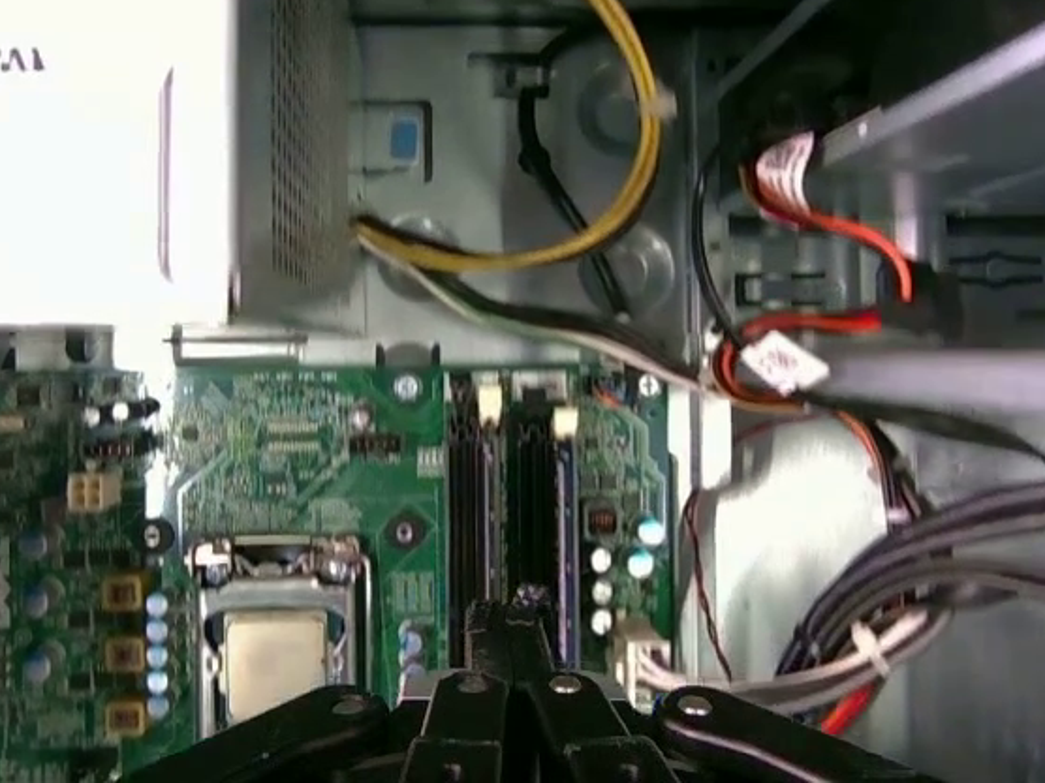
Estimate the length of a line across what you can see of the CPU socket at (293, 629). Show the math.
True span ~ 4.9 cm
Opposite edges: (202, 637), (368, 624)
Span in the image = sqrt((368 - 202)**2 + (637 - 624)**2) = 167 px
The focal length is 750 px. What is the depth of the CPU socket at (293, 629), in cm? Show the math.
Depth = focal length * true span / span in the image = 750 * 4.9 / 167 = 22.0 cm
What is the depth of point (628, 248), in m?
0.238
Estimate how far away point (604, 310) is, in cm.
23.5
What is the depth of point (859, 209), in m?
0.225
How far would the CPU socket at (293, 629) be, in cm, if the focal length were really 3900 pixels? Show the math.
Depth = focal length * true span / span in the image = 3900 * 4.9 / 167 = 114.4 cm
